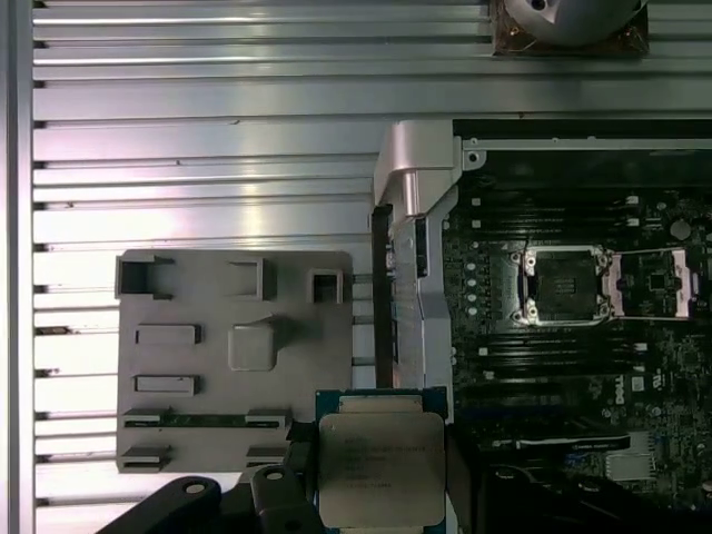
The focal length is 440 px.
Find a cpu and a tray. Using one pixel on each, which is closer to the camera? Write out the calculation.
Cpu: at (381, 468), depth ~ 14.8 cm
Tray: at (211, 300), depth ~ 41.4 cm
Comparison: 14.8 < 41.4
Closer: cpu
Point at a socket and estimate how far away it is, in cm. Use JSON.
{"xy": [562, 285], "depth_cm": 41.2}
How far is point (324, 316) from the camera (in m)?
0.420
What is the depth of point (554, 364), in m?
0.411
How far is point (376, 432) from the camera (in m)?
0.149
